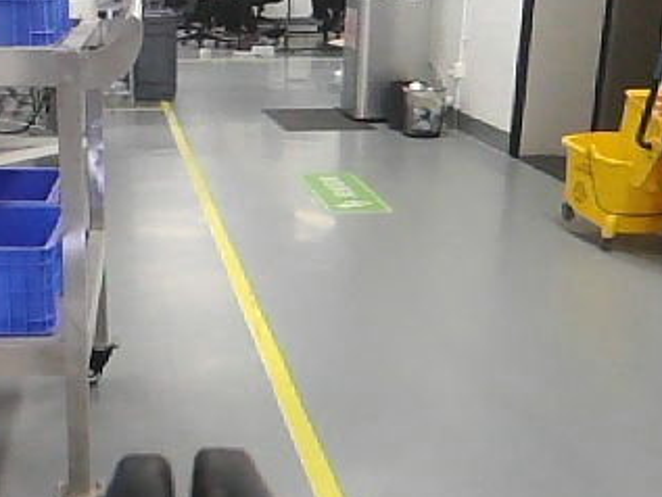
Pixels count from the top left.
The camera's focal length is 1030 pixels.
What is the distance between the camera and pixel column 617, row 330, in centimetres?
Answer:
301.1 cm
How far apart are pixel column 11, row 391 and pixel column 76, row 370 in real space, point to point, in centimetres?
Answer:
76.1 cm
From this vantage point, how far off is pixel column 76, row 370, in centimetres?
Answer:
166.8 cm
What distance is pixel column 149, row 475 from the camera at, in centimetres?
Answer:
10.9 cm
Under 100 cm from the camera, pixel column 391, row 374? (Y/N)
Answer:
N
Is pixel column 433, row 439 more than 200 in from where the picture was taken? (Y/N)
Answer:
N
